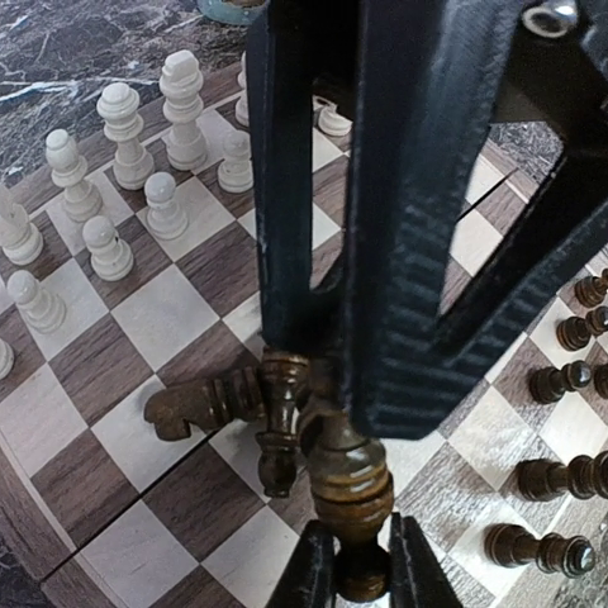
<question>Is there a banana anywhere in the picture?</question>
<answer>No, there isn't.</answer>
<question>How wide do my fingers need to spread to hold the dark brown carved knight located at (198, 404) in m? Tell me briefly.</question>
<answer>Around 0.017 metres across.</answer>
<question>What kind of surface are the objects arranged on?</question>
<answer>They are on a checkered wooden board with light and dark squares.</answer>
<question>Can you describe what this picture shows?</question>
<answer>A black robotic gripper reaches down over a chessboard, with white pieces on the left, dark brown pieces on the right, and some dark pieces near the gripper's tips.</answer>
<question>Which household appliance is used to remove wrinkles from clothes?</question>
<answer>An iron</answer>
